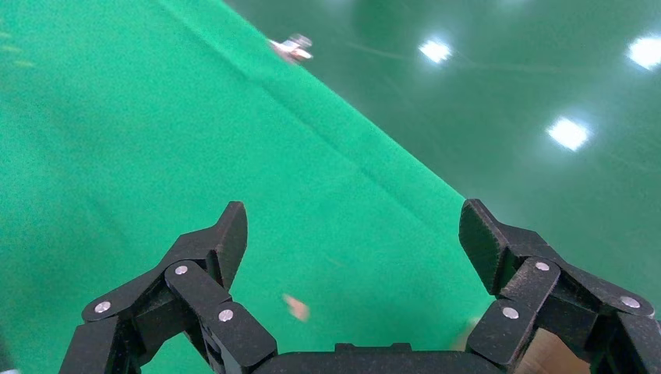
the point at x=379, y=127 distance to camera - 523 mm
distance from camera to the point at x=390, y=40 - 598 mm
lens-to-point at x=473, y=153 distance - 508 mm
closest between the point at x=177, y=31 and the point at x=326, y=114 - the point at x=326, y=114
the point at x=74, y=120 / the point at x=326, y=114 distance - 408 mm
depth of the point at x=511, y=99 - 552 mm
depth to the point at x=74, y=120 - 545 mm
